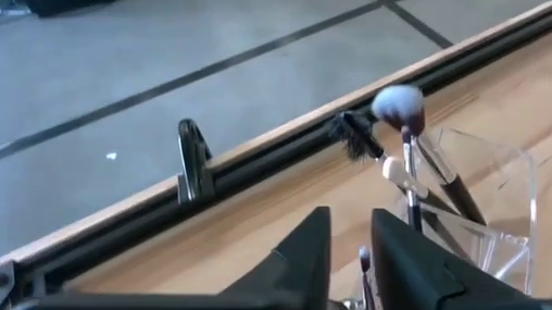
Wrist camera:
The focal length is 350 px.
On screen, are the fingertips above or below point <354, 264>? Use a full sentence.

The fingertips appear above point <354, 264> in the 2D image.

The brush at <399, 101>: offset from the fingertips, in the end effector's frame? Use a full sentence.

The gripper should go 25 mm right, 27 mm up and 72 mm forward.

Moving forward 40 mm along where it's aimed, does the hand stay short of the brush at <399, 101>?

Yes

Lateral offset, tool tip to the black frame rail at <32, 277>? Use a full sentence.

Measured sideways from the fingers, the position of the black frame rail at <32, 277> is 202 mm left.

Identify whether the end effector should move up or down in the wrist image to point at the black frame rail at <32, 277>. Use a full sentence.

To point right at the black frame rail at <32, 277>, the image-frame shift for the gripper is down.

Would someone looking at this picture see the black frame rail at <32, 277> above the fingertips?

No.

